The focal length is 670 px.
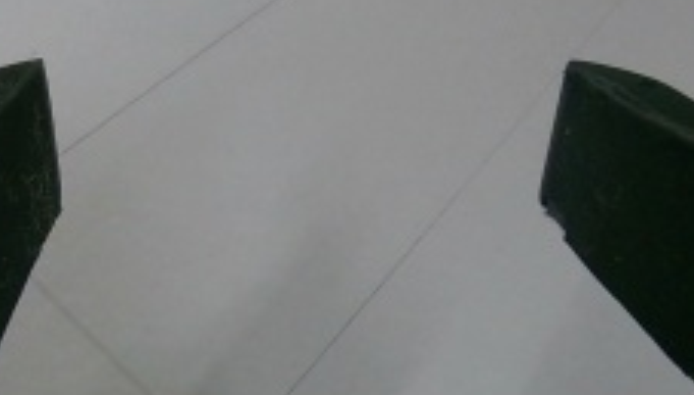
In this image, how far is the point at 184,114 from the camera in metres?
0.19

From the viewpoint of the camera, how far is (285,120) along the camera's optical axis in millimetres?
199

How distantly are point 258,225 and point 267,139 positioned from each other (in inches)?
1.17

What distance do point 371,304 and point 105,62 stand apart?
0.11 meters

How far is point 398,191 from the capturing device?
0.625 feet

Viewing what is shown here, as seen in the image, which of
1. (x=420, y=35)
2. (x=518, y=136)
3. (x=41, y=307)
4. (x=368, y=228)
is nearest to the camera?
(x=41, y=307)

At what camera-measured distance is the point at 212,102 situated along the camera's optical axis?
0.20m

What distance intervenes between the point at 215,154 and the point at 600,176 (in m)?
0.12

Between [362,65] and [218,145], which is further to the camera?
[362,65]

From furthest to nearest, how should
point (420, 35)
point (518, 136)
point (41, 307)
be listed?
1. point (420, 35)
2. point (518, 136)
3. point (41, 307)

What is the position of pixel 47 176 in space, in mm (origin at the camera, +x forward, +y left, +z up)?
(98, 46, 3)

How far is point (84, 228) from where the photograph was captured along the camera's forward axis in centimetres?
16.7

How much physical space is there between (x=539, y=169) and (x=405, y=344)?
72 millimetres

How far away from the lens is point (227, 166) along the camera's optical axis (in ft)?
0.61

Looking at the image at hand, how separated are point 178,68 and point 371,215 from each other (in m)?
0.08

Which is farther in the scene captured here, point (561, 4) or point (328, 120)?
point (561, 4)

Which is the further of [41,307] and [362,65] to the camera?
[362,65]

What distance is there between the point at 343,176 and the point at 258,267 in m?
0.04

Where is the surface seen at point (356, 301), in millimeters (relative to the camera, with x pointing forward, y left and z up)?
(169, -2, -26)

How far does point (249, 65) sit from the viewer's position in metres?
0.21

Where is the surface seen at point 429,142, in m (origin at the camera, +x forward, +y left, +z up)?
(0.203, -0.024, 0.017)

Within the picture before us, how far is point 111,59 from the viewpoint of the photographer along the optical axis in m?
0.20

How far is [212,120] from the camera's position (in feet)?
0.64
